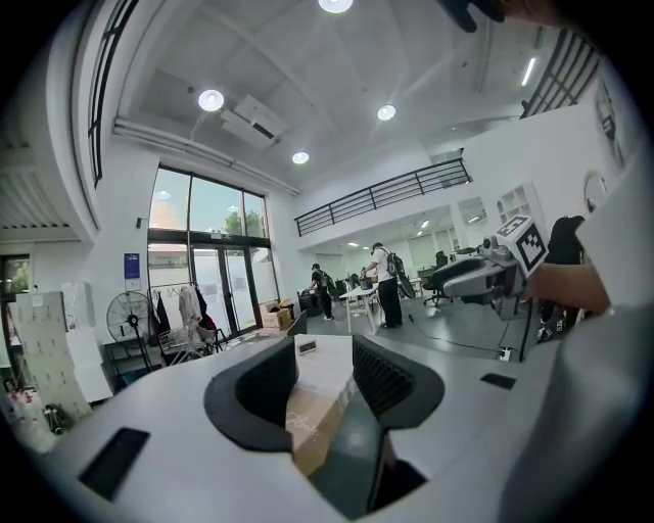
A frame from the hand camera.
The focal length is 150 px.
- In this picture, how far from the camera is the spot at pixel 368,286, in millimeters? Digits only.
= 2939
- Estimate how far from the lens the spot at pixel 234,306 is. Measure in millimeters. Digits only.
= 3648
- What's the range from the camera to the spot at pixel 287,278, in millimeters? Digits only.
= 5170
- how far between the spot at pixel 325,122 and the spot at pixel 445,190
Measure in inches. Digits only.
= 155.0
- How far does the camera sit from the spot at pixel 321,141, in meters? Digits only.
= 4.180
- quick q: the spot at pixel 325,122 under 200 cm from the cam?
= No.
